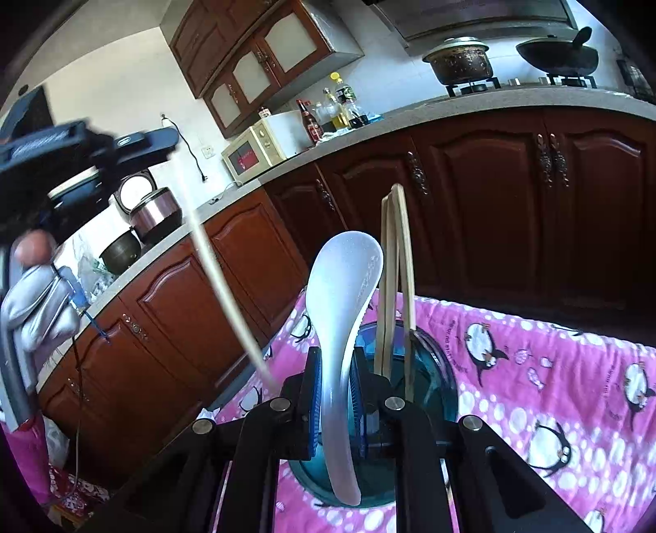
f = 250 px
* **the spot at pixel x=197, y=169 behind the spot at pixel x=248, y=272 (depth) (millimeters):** 203
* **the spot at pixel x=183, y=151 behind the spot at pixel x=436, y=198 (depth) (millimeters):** 561
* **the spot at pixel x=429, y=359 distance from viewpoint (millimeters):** 144
